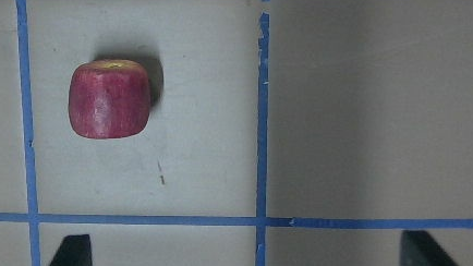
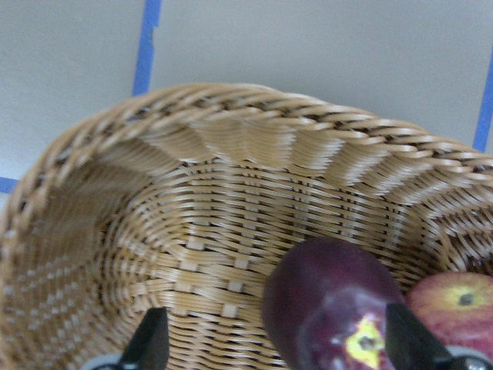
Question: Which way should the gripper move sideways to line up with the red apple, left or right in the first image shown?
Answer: Left

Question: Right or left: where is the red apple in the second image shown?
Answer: Right

